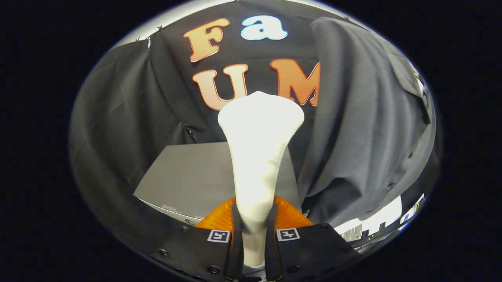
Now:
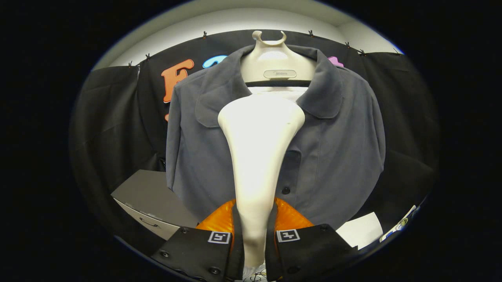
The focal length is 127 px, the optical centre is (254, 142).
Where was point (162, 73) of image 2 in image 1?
[185, 35]
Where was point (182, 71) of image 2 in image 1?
[215, 29]
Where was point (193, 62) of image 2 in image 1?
[228, 20]
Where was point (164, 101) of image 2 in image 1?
[192, 60]
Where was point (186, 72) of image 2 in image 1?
[221, 29]
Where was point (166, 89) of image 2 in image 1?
[193, 47]
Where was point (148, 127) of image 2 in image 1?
[170, 94]
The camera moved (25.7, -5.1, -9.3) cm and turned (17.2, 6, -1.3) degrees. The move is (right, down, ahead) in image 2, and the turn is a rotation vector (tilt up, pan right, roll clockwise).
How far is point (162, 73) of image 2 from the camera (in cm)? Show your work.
Match in image 1: (185, 35)
Lens distortion: too large to triangulate
Estimated depth ≈ 64.4 cm
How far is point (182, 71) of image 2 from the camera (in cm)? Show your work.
Match in image 1: (215, 29)
Lens distortion: too large to triangulate
Estimated depth ≈ 67.2 cm
